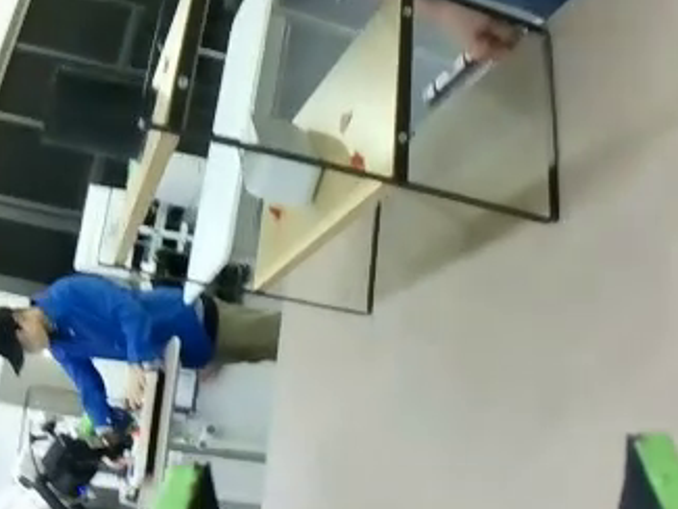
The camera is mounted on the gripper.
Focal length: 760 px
The spot at pixel x=391, y=424 — depth? Don't use digits. Answer: eighty-five centimetres
What depth would a depth sensor at the camera report for the spot at pixel x=566, y=78? Don't use digits. Answer: sixty-six centimetres
How much distance separates the camera from the shelf at x=364, y=107? Don't use digits. Answer: sixty-seven centimetres
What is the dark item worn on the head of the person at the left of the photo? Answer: A cap
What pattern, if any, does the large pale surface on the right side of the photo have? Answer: None; it is plain
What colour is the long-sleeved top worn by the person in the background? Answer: The top is blue.
